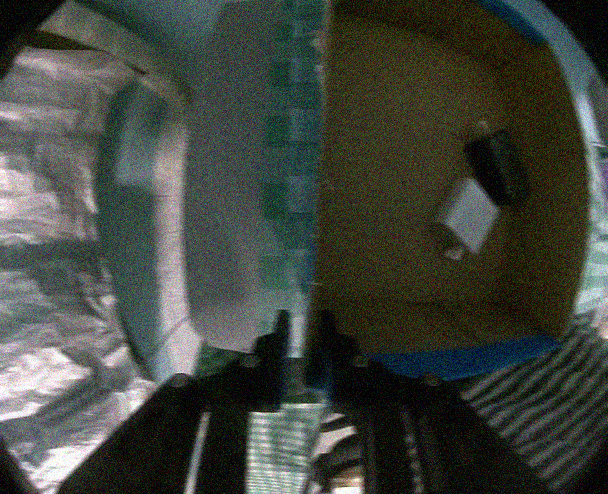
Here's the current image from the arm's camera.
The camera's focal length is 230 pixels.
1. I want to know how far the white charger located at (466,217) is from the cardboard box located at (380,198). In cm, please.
Close to 7.0 cm.
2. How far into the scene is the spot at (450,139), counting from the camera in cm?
16.3 cm, roughly.
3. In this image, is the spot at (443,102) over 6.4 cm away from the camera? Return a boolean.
true
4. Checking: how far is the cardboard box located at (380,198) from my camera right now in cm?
It's roughly 17.4 cm from the lens.
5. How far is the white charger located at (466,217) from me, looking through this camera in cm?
I'd say 13.9 cm.
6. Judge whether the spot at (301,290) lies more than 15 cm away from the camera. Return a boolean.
true
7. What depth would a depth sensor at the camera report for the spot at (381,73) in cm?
I'd estimate 15.3 cm.
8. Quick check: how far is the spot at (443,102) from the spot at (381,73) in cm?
Roughly 6.6 cm in a straight line.
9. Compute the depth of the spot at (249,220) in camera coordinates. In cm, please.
Depth: 18.5 cm.
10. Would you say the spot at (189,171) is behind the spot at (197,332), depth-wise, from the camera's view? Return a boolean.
false
